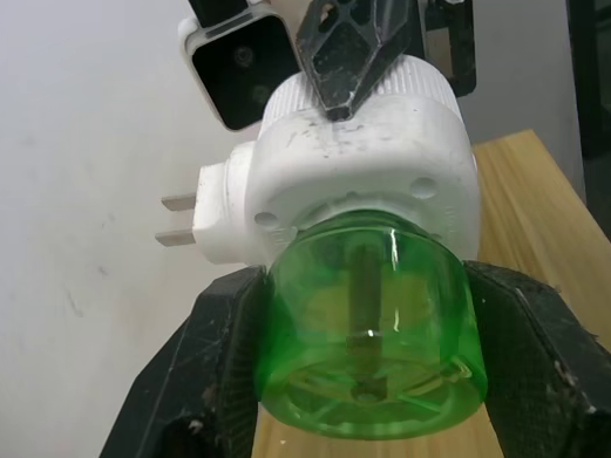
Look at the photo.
viewer distance to the green liquid bottle at <368, 330>: 2.9 inches
point <85, 281> rearward offset from point <338, 183>: 7.7 inches
3D distance between point <85, 281> and the green liquid bottle at <368, 330>: 10.1 inches
point-to-point distance point <51, 265>–point <374, 363>: 9.9 inches
point <267, 258> or point <48, 138> farther away: point <48, 138>
